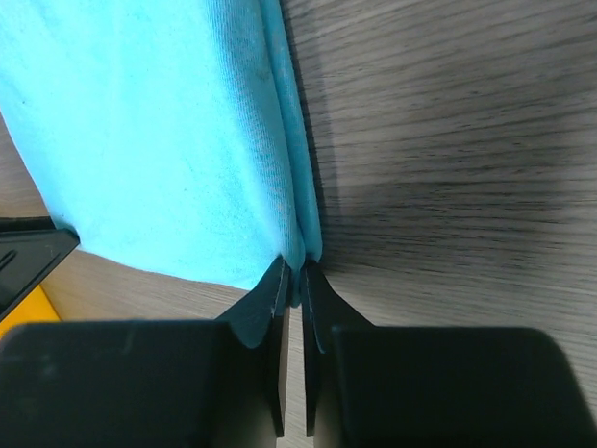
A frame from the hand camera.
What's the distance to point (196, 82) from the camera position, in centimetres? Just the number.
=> 13.0
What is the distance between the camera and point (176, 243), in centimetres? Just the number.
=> 18.8
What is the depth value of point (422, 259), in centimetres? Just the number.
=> 12.0
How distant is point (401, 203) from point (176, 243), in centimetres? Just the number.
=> 11.9
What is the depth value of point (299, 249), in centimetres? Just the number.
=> 13.8
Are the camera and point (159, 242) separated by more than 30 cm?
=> nope
